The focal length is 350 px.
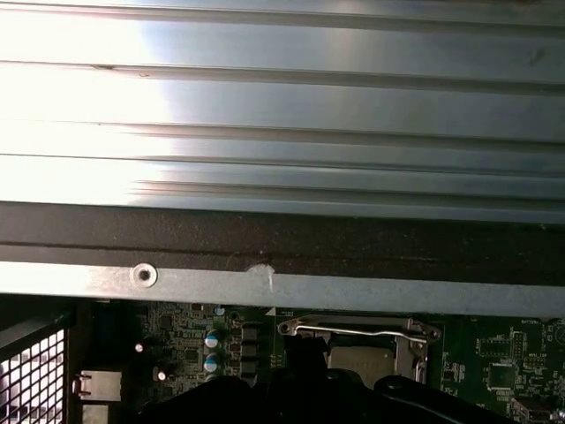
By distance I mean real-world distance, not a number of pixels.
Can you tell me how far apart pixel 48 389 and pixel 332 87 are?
9.34 inches

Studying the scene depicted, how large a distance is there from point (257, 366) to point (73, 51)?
0.796ft

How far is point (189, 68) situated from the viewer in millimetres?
237

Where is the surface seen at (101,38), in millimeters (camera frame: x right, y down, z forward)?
(-122, -121, 234)

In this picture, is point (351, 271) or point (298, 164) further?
point (298, 164)

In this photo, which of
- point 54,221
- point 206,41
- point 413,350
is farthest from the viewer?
point 206,41

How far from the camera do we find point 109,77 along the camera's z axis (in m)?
0.239

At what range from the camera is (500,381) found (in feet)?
0.724

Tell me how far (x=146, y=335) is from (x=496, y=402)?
22.8 cm

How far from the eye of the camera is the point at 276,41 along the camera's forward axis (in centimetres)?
23.5

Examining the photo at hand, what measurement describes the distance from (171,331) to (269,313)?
2.48 inches

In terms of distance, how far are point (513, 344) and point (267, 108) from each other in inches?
8.73

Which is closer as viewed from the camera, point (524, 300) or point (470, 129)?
point (524, 300)

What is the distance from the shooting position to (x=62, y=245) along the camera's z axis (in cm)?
6.8

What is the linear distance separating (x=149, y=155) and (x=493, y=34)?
0.817ft

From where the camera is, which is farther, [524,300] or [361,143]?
[361,143]

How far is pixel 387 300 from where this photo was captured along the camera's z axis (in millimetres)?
69

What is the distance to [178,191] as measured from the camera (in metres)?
0.240

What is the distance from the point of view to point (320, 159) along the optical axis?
240 millimetres

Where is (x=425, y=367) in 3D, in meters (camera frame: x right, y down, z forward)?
(0.089, 0.094, 0.215)

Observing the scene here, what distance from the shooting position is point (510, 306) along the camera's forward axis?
0.228ft

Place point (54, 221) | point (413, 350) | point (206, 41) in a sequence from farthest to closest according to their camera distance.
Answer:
point (206, 41) > point (413, 350) > point (54, 221)

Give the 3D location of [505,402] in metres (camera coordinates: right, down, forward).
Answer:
(0.143, 0.119, 0.221)
